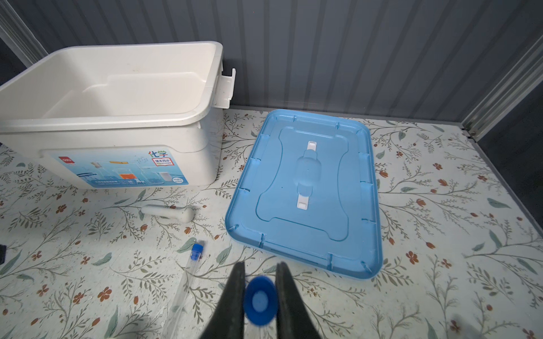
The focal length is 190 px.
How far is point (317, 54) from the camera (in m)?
0.44
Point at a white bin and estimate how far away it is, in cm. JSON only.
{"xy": [123, 130], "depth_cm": 25.2}
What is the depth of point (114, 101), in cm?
44.3
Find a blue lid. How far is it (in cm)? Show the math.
Pixel: (304, 208)
Opposite edges: (245, 165), (378, 207)
Size in the image = sqrt((378 - 245)**2 + (207 - 165)**2) = 139 px
Physical size ~ 25.3 cm
Distance = focal length * physical size / size in the image = 190 * 25.3 / 139 = 34.6 cm
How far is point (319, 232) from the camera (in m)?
0.31
